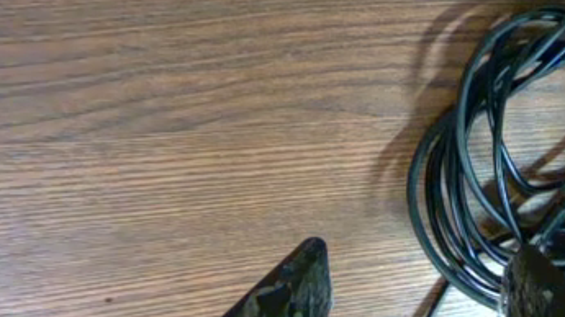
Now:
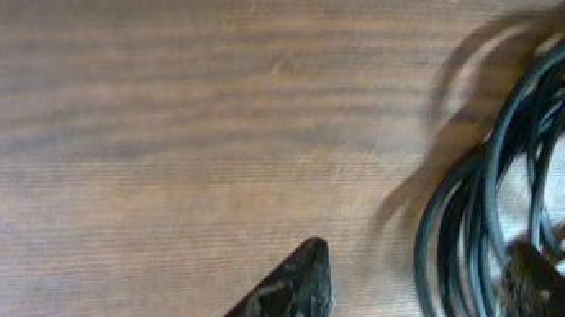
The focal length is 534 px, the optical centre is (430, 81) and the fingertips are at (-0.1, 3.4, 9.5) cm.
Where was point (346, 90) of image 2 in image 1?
[343, 68]
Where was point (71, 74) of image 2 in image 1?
[139, 69]
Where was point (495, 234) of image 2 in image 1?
[471, 178]
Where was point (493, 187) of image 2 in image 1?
[463, 139]
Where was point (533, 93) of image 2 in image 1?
[487, 61]
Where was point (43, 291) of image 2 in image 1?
[127, 237]
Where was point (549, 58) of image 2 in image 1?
[496, 31]
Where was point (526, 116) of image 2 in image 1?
[483, 80]
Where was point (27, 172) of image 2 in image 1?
[110, 145]
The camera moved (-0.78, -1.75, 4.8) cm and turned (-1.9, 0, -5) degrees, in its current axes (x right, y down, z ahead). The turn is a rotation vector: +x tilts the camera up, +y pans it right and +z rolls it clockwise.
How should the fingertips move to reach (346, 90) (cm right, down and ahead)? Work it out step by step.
Same point in image 1: (343, 68)
Lens distortion: small
With the camera's turn undone = (343, 68) rotated by (1.9, 0, 5) degrees = (345, 43)
Disparity in y = 43 - 90 = -47 px
Pixels from centre = 43 - 81 = -38 px
Depth = (focal length · move down - pixels from centre · move ahead) / disparity = (534 · (-1.75) - (-38) · 4.8) / (-47) = (-934.5 - (-182.4)) / (-47) = -752.1 / (-47) = 16.0 cm
Right of the camera = (x - centre x) · depth / focal length = (346 - 430) · 16.0 / 534 = -2.5 cm
Down from the camera = (y - centre y) · depth / focal length = (90 - 81) · 16.0 / 534 = 0.3 cm
Offset = (right, down, depth) - fingertips = (-2.5, 0.3, 16.0) - (-0.1, 3.4, 9.5) = (-2.4, -3.1, 6.5) cm
Is that point where the fingertips would close? no
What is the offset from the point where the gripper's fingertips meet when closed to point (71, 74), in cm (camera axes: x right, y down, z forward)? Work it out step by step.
Same point in image 1: (139, 69)
Lens distortion: small
With the camera's turn undone = (139, 69) rotated by (1.9, 0, 5) degrees = (141, 26)
Disparity in x = 141 - 71 = 70 px
Pixels from centre = 141 - 430 = -289 px
Depth = (focal length · move right - pixels from centre · move ahead) / disparity = (534 · (-0.78) - (-289) · 4.8) / 70 = (-416.52 - (-1387.2)) / 70 = 970.68 / 70 = 13.9 cm
Right of the camera ≈ -9.5 cm
Down from the camera ≈ -0.2 cm
Offset = (right, down, depth) - fingertips = (-9.5, -0.2, 13.9) - (-0.1, 3.4, 9.5) = (-9.4, -3.6, 4.4) cm
Is that point where the fingertips would close? no
